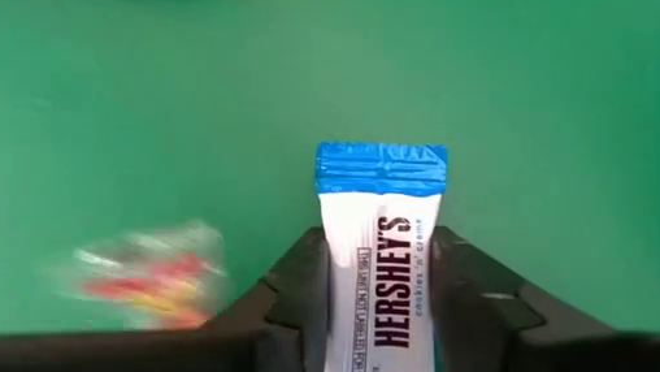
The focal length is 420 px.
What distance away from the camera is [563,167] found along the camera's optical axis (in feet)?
0.408

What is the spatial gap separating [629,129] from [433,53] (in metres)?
0.064

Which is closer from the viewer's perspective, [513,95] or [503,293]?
[503,293]

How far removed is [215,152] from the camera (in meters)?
0.133

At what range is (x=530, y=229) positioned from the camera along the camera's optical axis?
4.82 inches

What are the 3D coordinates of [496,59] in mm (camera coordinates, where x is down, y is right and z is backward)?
(-40, 53, -131)

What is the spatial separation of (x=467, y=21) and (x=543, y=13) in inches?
0.97

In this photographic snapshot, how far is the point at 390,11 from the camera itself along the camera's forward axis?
5.34 inches

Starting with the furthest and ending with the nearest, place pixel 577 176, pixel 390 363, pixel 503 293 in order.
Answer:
1. pixel 577 176
2. pixel 390 363
3. pixel 503 293

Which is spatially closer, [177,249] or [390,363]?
[390,363]

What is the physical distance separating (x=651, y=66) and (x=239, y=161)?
132mm

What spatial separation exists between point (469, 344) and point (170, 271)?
0.293 ft

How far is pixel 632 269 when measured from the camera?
0.119 metres

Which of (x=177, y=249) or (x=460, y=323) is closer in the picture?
(x=460, y=323)

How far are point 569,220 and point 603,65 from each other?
50mm

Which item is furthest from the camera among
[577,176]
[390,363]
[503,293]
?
[577,176]

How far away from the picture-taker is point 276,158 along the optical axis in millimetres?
131

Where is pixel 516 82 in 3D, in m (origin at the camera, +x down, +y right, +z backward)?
(-0.032, 0.058, -0.129)

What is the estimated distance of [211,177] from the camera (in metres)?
0.132

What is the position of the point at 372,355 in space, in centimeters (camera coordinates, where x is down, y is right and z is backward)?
(3.6, 0.9, -9.0)

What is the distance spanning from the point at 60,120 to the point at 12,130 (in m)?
0.016

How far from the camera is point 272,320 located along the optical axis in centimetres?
6.1

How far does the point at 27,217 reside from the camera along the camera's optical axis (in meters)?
0.134
